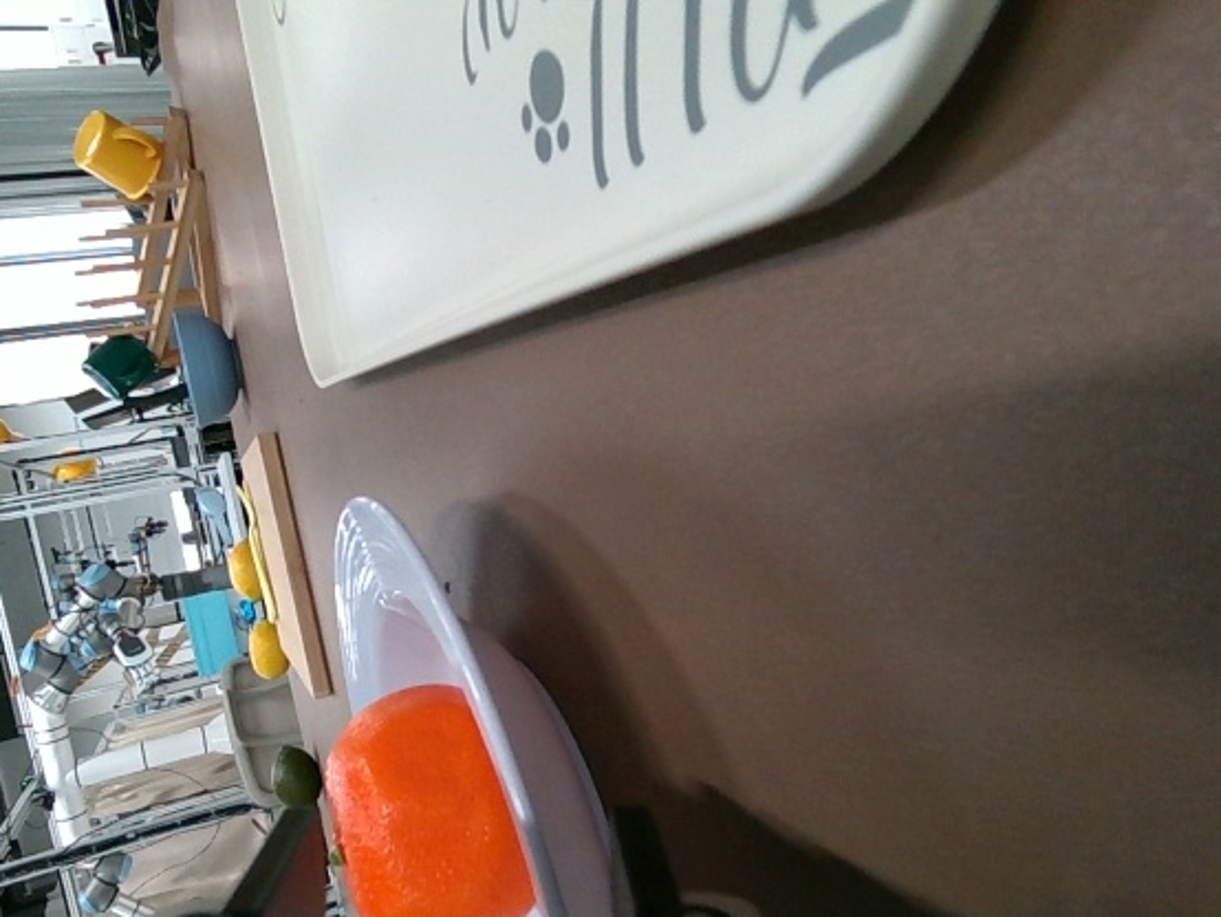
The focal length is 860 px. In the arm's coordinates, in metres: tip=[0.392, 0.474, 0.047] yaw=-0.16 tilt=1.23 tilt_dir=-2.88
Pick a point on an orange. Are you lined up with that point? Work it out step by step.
Orange: pixel (430, 823)
Where the gripper would land if it went straight down: (560, 812)
Offset right in the picture ≈ -0.034 m
Offset up in the picture ≈ -0.029 m
Picture right, in the arm's axes = (cos(yaw), sin(yaw)) = (cos(-0.16), sin(-0.16)) = (0.987, -0.159)
Picture up, in the arm's axes = (-sin(yaw), cos(yaw)) = (0.159, 0.987)
Move = offset right × picture right + offset up × picture up = -0.034 × (0.987, -0.159) + (-0.029) × (0.159, 0.987) = (-0.038, -0.023) m
New position = tip + move = (0.392, 0.474) + (-0.038, -0.023) = (0.354, 0.451) m
Distance to move = √((-0.038)² + (-0.023)²) = 0.044 m
Lined up (within 0.02 m)? 0.044 ≥ 0.02, so no
